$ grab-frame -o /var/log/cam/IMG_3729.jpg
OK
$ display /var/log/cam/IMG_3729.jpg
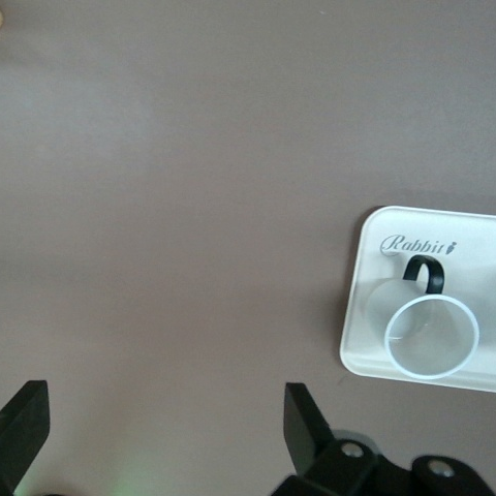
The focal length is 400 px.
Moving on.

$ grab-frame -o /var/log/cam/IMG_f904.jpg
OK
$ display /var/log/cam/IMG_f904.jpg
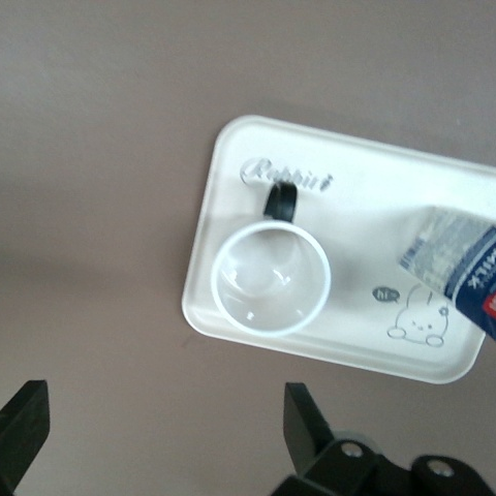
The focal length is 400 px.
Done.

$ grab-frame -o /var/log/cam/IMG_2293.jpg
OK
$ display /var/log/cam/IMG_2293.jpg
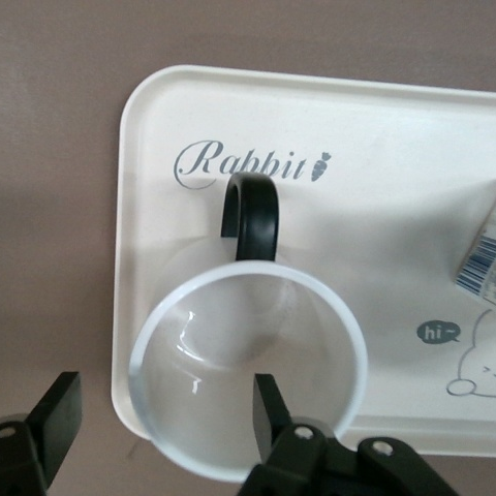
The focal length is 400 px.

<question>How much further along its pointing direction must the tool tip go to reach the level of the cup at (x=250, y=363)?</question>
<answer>8.2 centimetres</answer>
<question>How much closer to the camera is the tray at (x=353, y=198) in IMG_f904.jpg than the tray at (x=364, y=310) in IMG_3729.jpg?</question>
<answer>11.9 centimetres</answer>
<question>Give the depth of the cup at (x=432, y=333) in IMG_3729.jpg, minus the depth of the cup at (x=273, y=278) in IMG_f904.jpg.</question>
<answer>7.9 centimetres</answer>
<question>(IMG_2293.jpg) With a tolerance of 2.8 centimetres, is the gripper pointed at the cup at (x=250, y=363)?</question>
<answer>no</answer>
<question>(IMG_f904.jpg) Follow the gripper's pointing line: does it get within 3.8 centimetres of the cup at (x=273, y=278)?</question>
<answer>no</answer>
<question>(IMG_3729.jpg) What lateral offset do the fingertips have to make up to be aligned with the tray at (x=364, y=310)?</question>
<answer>right 22.9 centimetres</answer>
